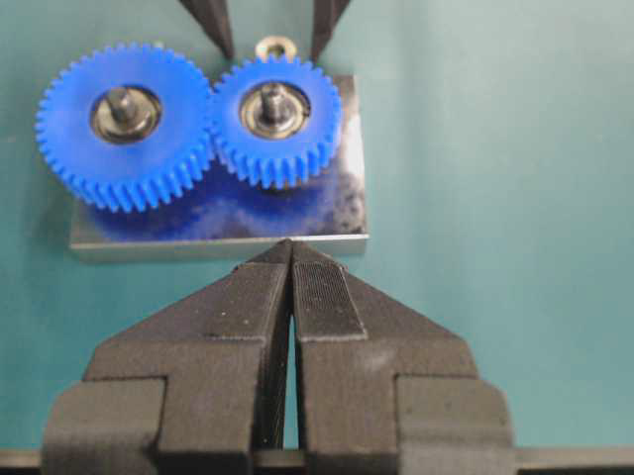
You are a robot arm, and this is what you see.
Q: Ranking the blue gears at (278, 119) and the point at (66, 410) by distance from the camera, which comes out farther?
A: the blue gears at (278, 119)
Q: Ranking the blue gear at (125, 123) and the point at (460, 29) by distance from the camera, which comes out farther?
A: the point at (460, 29)
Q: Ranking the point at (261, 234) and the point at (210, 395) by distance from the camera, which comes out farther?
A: the point at (261, 234)
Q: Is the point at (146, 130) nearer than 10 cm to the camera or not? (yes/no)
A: no
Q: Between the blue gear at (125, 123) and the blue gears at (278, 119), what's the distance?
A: 7.1 cm
